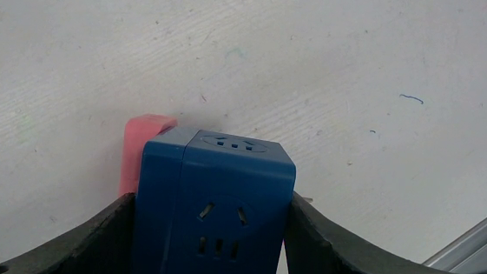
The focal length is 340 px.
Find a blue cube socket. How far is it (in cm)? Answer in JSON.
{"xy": [216, 190], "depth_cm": 12.5}
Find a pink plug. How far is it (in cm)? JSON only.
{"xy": [141, 129], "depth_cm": 15.1}
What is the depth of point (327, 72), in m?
0.251
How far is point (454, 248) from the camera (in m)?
0.294
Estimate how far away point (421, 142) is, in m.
0.278
